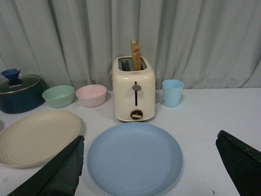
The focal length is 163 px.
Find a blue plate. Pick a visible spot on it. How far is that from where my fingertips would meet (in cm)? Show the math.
Where the fingertips would meet: pixel (143, 136), depth ≈ 10.0 cm
Blue plate: pixel (134, 158), depth ≈ 39.5 cm
Forward = object depth − fingertip depth = 39.5 − 10.0 = 29.5 cm
Right of the fingertips ≈ 0.2 cm
Down from the fingertips ≈ 11.9 cm
Straight-line distance = √(forward² + right² + down²) = √(29.5² + 0.2² + 11.9²) = 31.8 cm
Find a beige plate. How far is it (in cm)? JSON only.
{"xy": [36, 137], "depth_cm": 46.6}
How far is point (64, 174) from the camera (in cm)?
7.9
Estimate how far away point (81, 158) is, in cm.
9.8
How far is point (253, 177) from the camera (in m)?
0.07
